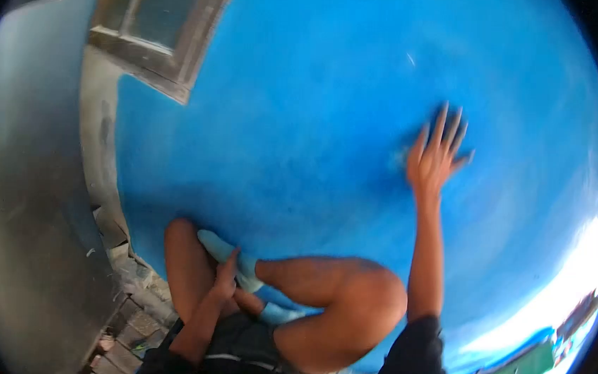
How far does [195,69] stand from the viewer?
40.2cm

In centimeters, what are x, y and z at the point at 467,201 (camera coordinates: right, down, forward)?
(36.9, 3.0, 36.8)

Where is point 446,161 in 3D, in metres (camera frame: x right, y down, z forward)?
(0.279, -0.049, 0.337)

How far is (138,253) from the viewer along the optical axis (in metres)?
0.870

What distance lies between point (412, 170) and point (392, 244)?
18.3cm

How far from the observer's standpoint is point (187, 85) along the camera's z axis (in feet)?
1.384

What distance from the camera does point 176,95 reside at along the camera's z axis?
43.9 cm

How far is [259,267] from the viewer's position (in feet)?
1.671

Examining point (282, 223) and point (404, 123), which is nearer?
point (404, 123)

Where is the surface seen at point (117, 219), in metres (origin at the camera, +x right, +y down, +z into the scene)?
(-0.895, 0.161, 0.782)

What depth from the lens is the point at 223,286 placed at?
0.466 meters

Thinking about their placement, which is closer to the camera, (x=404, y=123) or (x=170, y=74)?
(x=404, y=123)

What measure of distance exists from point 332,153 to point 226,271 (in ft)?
1.243

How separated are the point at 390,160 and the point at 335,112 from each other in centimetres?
13.8

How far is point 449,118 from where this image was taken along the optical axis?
313 millimetres

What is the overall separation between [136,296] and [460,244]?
4.227 ft

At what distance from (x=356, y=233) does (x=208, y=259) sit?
37.9 centimetres

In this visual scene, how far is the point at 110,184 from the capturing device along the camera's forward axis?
691mm

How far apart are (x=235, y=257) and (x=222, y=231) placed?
10.2cm

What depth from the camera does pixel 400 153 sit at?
374mm
